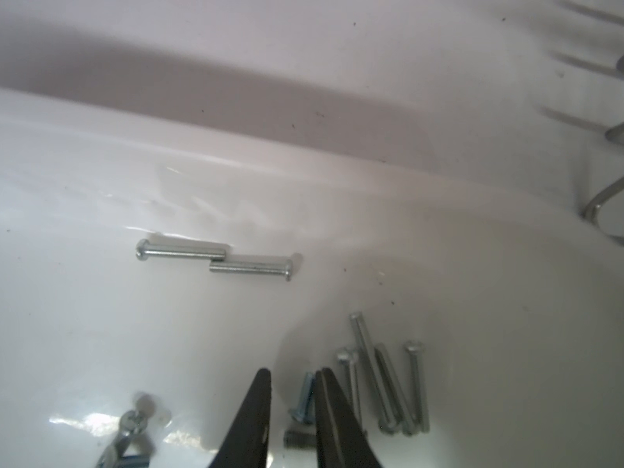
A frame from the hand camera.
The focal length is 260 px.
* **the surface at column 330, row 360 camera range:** 11 cm
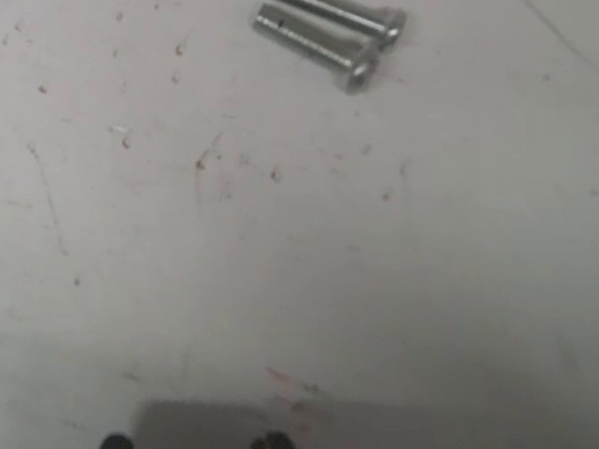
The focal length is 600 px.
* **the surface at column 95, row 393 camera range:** 10 cm
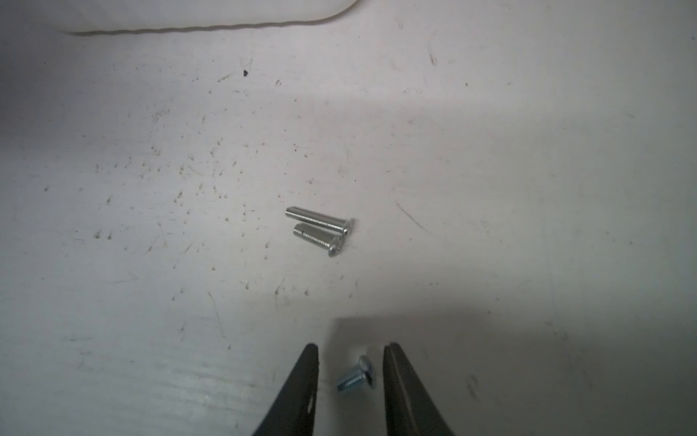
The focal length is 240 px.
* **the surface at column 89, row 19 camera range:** 15 cm
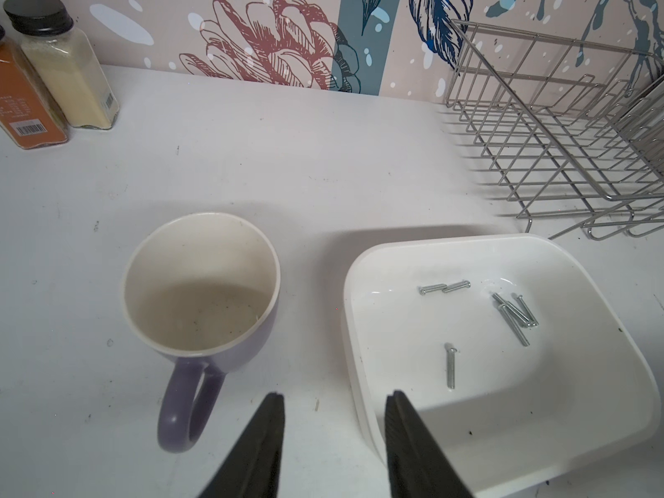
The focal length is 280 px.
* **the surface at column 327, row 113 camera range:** 42 cm
